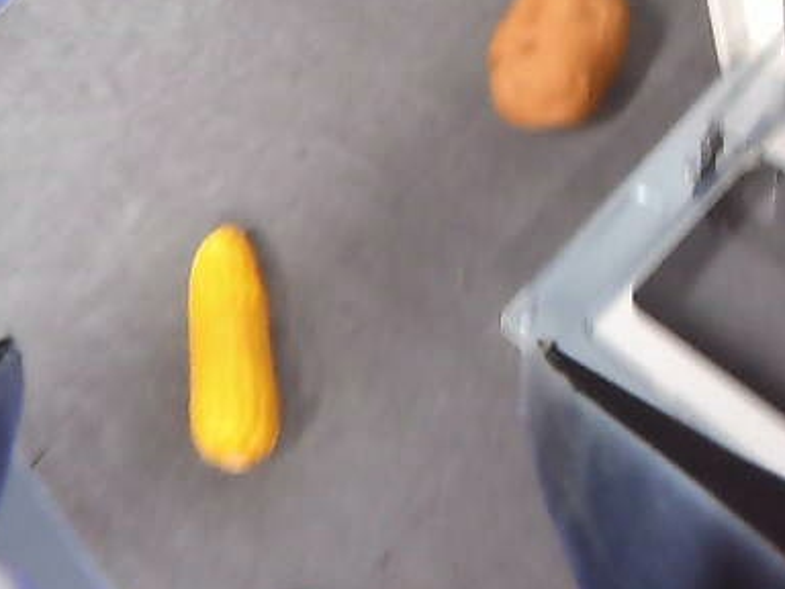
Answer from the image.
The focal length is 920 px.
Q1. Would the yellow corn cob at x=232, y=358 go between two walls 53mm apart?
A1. Yep

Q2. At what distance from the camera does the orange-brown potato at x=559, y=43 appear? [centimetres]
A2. It's about 44.5cm away.

